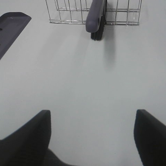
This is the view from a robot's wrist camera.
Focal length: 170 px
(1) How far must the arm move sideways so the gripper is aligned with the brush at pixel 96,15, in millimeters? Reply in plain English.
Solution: The side offset from the fingertips to the brush at pixel 96,15 works out to 15 millimeters right.
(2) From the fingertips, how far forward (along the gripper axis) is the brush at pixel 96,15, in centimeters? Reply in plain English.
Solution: In the pointing direction, the distance still to close between the jaws and the brush at pixel 96,15 is 29.4 centimeters.
